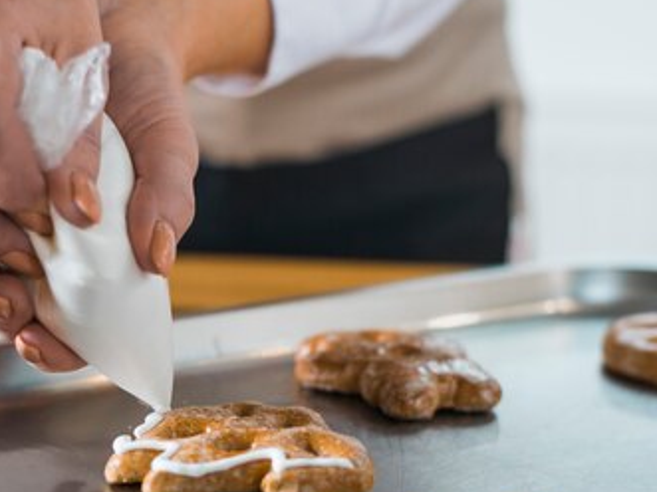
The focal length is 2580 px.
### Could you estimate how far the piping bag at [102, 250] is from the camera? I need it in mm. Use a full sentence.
The piping bag at [102, 250] lies at roughly 732 millimetres from the camera.

